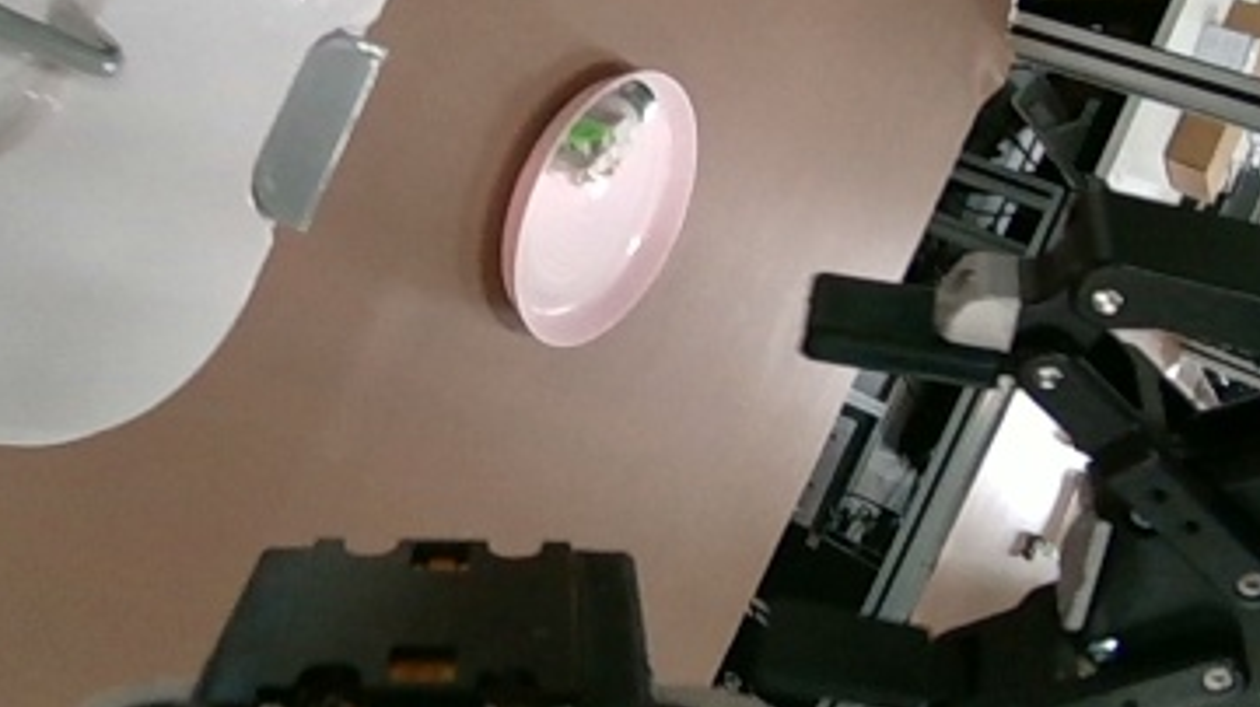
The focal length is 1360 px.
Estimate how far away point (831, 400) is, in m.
1.291
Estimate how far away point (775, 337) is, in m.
1.135
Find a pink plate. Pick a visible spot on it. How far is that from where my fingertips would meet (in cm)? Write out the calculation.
Where the fingertips would meet: pixel (440, 678), depth ≈ 16.4 cm
Pink plate: pixel (589, 239), depth ≈ 82.9 cm
Ahead = object depth - fingertip depth = 82.9 - 16.4 = 66.5 cm
Right of the fingertips ≈ 4.9 cm
Down from the fingertips ≈ -1.7 cm
Distance = √(ahead² + right² + down²) = √(66.5² + 4.9² + (-1.7)²) = 66.7 cm
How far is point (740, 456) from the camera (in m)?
1.162
